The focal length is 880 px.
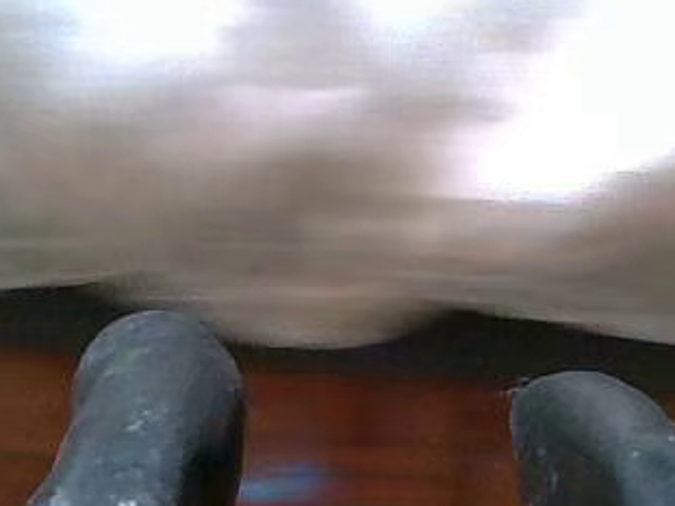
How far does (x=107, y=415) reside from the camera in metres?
0.07

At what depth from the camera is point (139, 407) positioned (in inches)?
2.87

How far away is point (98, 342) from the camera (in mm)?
91

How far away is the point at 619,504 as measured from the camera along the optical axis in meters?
0.07

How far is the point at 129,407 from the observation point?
0.07 m

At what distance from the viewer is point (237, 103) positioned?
154mm

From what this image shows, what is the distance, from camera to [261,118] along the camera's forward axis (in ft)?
0.51
